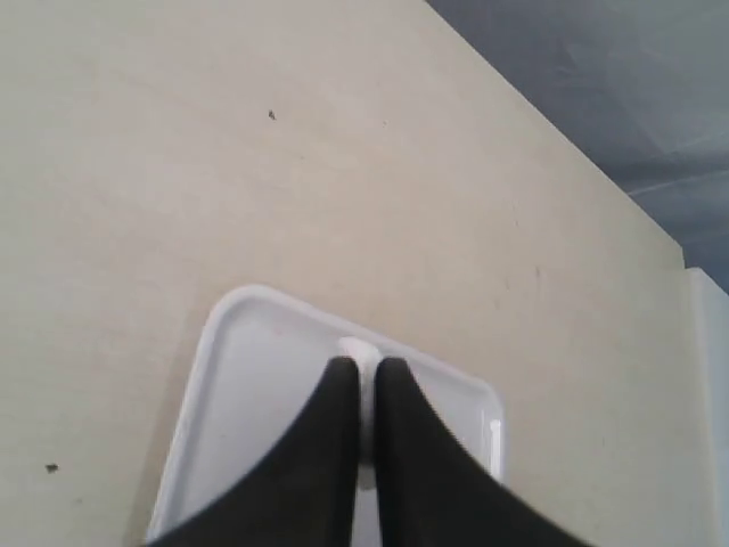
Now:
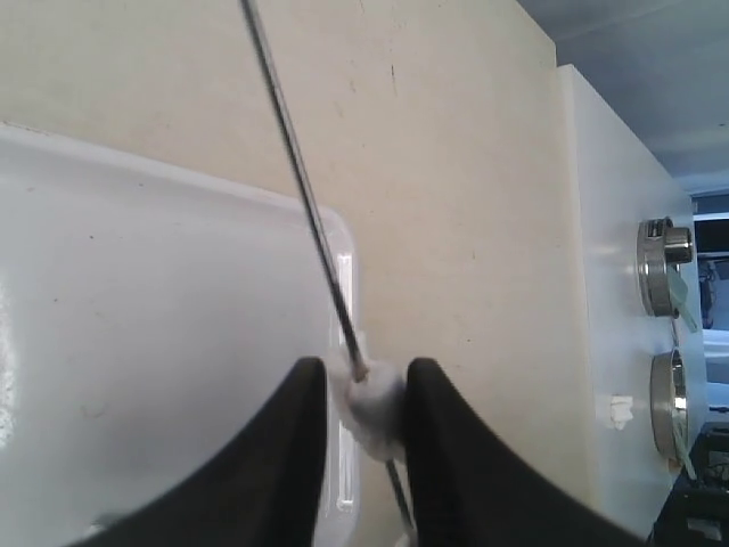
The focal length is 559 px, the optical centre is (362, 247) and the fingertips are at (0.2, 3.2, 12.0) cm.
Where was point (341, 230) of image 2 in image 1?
[493, 401]
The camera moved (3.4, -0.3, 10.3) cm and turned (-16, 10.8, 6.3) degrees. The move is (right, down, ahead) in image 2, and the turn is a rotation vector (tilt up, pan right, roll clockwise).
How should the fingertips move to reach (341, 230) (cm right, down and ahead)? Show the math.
In image 1: (493, 401)
Lens distortion: small
Without the rotation = (493, 401) rotated by (16, -10.8, -6.3) degrees = (389, 231)
Shift in x = 389 − 341 = 48 px
Pixels from centre = 389 − 362 = 27 px
Depth = (focal length × move right − pixels from centre × move ahead) ÷ shift = (559 × 3.4 − 27 × 10.3) ÷ 48 = (1900.6 − 278.1) ÷ 48 = 1622.5 ÷ 48 = 33.8 cm
Right of the camera = (x − centre x) × depth ÷ focal length = (341 − 362) × 33.8 ÷ 559 = -1.3 cm
Down from the camera = (y − centre y) × depth ÷ focal length = (230 − 247) × 33.8 ÷ 559 = -1.0 cm
Offset = (right, down, depth) − fingertips = (-1.3, -1.0, 33.8) − (0.2, 3.2, 12.0) = (-1.5, -4.2, 21.8) cm
Would the fingertips close on that exact spot? no
